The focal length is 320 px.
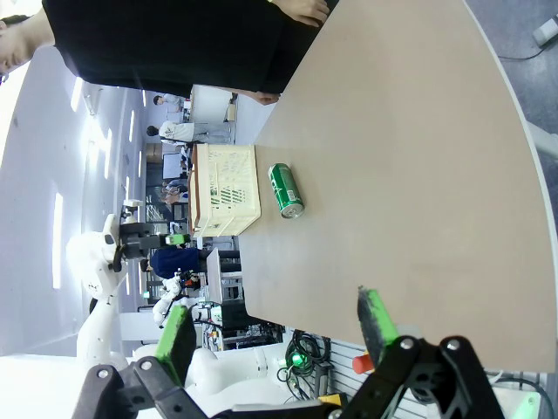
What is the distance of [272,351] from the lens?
3.432 feet

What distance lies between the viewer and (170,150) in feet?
16.937

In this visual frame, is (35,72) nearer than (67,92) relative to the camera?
Yes

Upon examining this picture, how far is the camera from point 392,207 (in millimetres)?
419

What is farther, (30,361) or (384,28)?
(30,361)

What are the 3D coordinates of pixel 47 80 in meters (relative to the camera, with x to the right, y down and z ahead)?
(-2.772, -1.607, 2.752)

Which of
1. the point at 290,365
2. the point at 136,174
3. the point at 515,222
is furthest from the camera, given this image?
the point at 136,174

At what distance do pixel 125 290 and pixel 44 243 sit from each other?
252.0 cm

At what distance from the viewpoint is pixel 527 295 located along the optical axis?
22.7cm

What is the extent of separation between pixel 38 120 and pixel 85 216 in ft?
5.926

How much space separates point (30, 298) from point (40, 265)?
0.449 meters

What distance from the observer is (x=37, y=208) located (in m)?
2.658

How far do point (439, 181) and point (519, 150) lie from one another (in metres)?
0.111

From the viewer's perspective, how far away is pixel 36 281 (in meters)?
2.437

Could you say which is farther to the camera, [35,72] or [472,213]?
[35,72]

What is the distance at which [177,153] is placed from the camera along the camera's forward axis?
522.5 centimetres

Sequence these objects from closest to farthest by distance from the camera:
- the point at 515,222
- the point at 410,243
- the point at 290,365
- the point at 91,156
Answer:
the point at 515,222 → the point at 410,243 → the point at 290,365 → the point at 91,156

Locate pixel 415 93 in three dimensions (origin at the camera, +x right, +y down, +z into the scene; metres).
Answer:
(0.172, -0.160, 0.365)

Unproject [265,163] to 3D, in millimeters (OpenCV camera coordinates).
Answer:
(-52, -161, 944)

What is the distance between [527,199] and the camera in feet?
0.759

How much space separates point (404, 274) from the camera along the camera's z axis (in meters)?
0.397

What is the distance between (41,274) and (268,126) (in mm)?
3086

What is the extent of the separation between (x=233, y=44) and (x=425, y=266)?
68.7 centimetres
